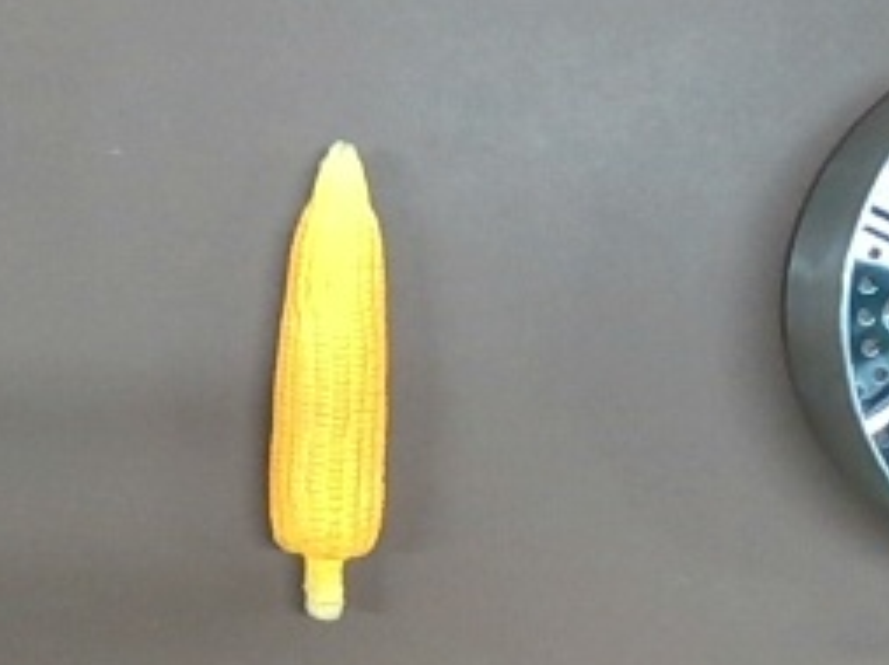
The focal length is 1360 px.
A ruler laid along the corn seen at (x=327, y=404) would read about 20.7cm.
A grasp on the corn seen at (x=327, y=404) requires a jaw opening of about 4.6cm.
